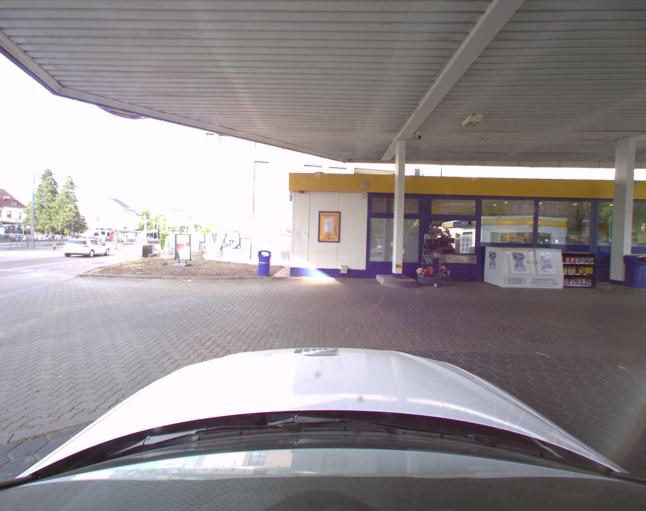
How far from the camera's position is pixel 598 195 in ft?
30.4

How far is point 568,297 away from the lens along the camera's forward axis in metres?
7.45

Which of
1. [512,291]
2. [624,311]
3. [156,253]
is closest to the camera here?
[624,311]

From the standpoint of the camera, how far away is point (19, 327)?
4782 millimetres

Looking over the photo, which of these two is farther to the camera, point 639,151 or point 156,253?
point 156,253

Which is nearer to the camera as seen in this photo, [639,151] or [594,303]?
[594,303]

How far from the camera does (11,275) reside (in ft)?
38.2

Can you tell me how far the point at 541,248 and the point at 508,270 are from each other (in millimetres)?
1285

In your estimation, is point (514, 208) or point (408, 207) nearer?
point (408, 207)

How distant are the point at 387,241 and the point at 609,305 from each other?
5563mm

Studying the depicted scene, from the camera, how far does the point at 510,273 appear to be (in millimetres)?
8489

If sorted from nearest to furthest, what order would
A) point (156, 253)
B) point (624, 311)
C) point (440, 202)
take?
point (624, 311) < point (440, 202) < point (156, 253)

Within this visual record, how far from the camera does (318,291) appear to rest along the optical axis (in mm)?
7511

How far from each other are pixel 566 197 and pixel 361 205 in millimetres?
6774

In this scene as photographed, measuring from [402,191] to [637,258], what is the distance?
23.5ft

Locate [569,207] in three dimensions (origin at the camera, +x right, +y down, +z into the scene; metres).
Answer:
(10.07, -1.95, 11.47)

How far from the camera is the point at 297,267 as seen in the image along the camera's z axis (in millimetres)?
9391

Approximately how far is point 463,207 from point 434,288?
5.81 metres

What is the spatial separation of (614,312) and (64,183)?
88825 mm

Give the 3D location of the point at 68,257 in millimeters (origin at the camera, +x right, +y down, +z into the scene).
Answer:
(-19919, 160, 20525)

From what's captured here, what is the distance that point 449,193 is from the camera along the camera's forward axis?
30.2ft

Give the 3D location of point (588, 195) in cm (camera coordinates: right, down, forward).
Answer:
(876, -198, 925)

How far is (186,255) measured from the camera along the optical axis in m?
12.8
